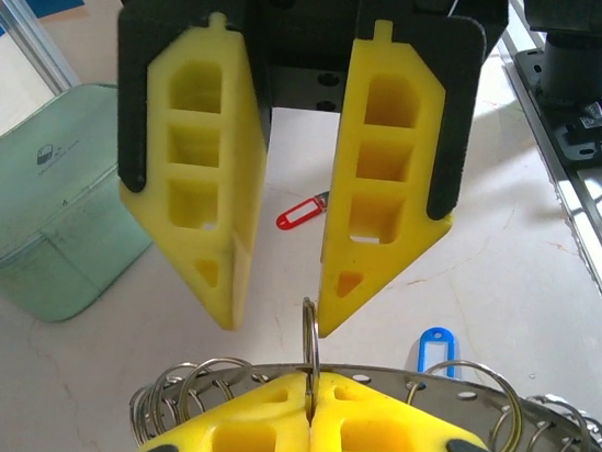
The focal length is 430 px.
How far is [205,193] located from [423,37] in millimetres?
53

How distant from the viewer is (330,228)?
0.287 ft

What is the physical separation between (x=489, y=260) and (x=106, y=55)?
2.465 feet

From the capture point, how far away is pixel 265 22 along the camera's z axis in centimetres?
10.9

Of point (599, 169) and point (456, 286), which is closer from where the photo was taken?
point (456, 286)

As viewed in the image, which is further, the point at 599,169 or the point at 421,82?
the point at 599,169

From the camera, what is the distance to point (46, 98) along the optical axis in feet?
2.603

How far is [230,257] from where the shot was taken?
0.292ft

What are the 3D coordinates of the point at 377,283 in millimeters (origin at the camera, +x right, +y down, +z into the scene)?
(16, 12, 89)

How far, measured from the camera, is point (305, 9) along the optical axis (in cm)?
10.3

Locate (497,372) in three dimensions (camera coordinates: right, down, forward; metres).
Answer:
(0.119, 0.089, 0.257)

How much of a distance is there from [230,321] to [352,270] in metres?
0.029

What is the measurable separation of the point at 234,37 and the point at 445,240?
0.289 metres

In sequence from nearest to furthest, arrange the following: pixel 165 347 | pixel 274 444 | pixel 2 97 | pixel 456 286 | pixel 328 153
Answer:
1. pixel 274 444
2. pixel 456 286
3. pixel 165 347
4. pixel 328 153
5. pixel 2 97

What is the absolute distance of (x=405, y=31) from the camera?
0.275ft

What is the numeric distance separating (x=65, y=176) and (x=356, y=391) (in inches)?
15.72

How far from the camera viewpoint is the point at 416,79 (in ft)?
0.277

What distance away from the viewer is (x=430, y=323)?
0.969 feet

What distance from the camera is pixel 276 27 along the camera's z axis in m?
0.112

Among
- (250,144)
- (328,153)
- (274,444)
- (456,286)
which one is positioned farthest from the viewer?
(328,153)

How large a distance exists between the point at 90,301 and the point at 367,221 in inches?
14.71

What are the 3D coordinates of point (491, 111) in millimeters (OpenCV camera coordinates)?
(194, -117, 437)

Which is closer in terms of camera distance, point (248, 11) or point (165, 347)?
point (248, 11)
